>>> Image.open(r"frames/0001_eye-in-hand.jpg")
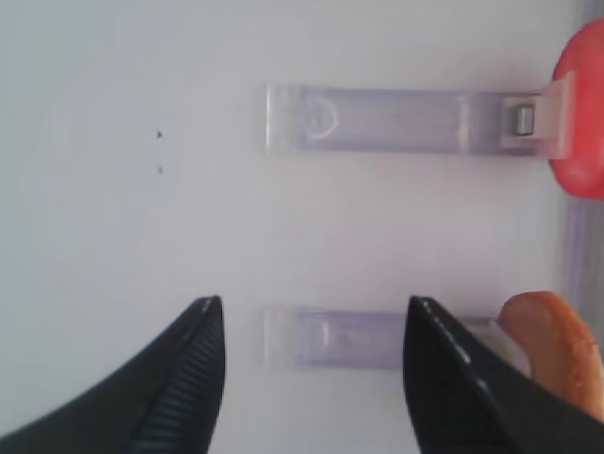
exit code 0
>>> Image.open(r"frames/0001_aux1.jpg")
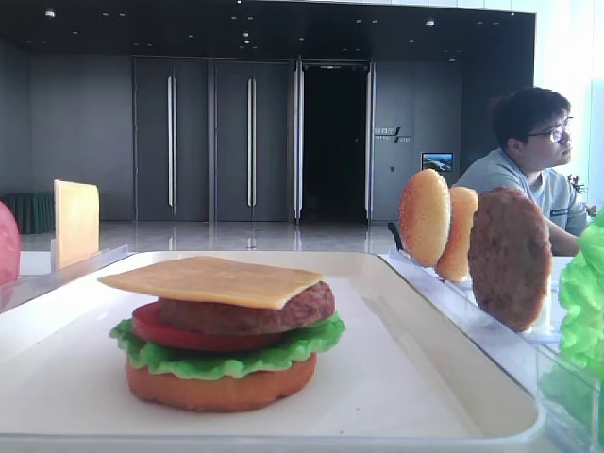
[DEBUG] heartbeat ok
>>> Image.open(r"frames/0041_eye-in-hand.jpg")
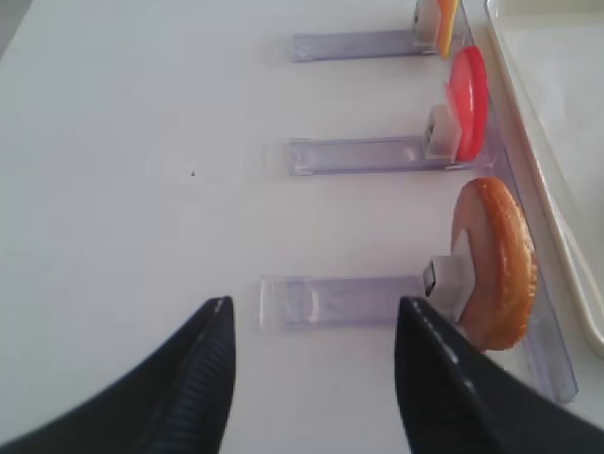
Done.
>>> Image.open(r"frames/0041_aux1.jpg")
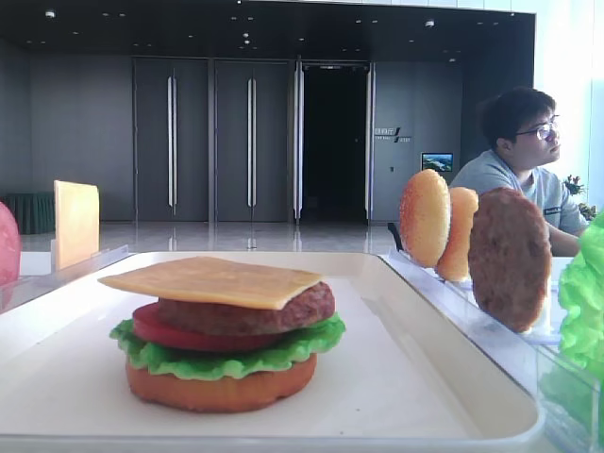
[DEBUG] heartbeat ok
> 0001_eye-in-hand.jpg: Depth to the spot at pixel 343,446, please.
~30.4 cm
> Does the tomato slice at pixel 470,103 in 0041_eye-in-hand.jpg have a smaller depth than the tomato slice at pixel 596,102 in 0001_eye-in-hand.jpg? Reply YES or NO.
NO
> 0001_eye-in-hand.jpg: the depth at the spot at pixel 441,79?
~26.8 cm
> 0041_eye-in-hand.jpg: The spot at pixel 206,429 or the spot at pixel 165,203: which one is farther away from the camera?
The spot at pixel 165,203
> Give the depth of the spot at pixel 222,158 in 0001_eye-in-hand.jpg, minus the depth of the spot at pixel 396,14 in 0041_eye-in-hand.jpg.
-20.9 cm
